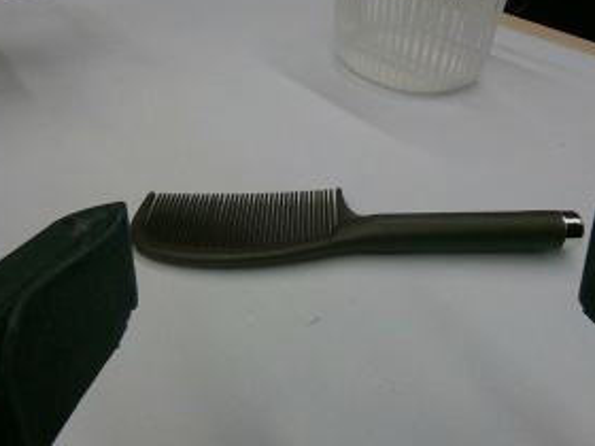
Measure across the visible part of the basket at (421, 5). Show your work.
Real size ≈ 12.3 cm
Edges: (334, 14), (502, 14)
Size in the image = 502 − 334 = 168 px
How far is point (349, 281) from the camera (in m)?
0.211
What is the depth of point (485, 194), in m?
0.263
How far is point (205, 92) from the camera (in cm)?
34.6
